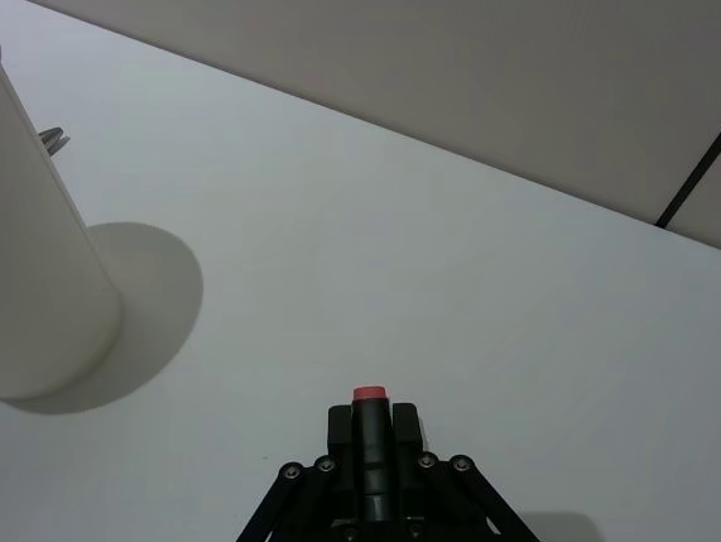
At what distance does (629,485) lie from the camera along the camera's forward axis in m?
0.188

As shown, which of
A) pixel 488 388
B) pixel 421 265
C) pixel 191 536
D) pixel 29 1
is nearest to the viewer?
pixel 191 536

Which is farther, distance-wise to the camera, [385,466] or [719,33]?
[719,33]

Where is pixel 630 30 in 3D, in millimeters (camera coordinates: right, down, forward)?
(104, -92, 189)

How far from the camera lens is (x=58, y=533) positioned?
177 mm

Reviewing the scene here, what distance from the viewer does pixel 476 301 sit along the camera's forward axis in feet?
0.753

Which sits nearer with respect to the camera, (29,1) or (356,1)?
(356,1)

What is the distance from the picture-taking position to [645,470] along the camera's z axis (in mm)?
192

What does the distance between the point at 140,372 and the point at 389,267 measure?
0.395 ft

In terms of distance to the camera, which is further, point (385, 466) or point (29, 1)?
point (29, 1)

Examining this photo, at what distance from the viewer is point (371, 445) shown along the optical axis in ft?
0.505

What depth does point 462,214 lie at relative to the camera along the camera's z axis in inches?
10.05

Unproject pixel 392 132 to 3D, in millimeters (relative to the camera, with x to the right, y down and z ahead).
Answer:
(18, -81, 290)

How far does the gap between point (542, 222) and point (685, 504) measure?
13.4 centimetres

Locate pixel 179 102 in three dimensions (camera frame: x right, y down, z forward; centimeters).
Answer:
(-11.5, -10.7, 31.5)

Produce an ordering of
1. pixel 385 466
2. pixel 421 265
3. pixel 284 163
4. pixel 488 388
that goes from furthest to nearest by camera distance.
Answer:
pixel 284 163 > pixel 421 265 > pixel 488 388 > pixel 385 466

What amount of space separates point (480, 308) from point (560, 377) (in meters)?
0.044

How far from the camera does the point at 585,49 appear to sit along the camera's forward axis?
0.665ft

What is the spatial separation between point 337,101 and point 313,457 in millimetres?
205

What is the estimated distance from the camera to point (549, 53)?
0.694ft

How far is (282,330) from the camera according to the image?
0.222 meters

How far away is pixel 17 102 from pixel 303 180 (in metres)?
0.148
